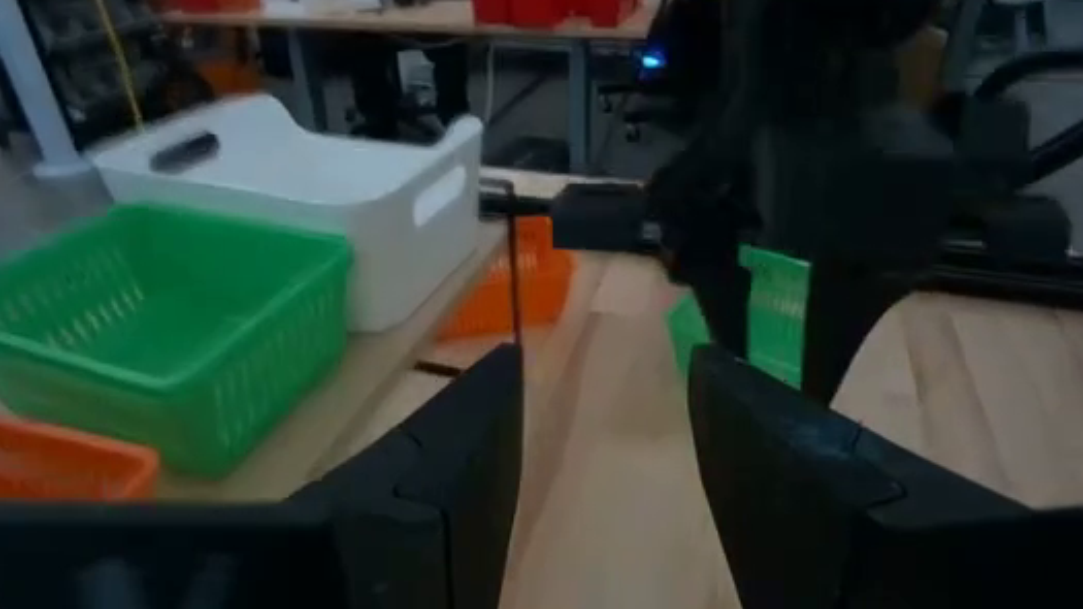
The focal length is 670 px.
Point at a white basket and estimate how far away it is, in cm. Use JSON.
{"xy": [380, 193], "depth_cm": 31.9}
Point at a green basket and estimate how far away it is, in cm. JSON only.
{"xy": [151, 333], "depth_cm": 35.3}
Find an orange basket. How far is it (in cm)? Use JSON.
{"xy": [38, 451], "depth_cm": 24.1}
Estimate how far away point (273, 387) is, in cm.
29.2
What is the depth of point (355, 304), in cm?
34.6
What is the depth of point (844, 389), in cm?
54.0
